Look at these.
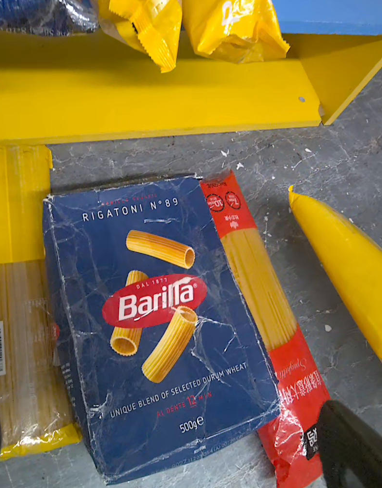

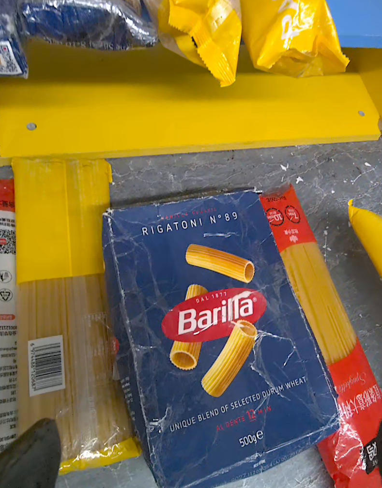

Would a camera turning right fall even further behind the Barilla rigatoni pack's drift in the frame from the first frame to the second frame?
No.
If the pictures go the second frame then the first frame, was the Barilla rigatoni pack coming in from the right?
Yes.
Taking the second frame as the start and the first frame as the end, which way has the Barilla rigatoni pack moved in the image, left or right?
Left.
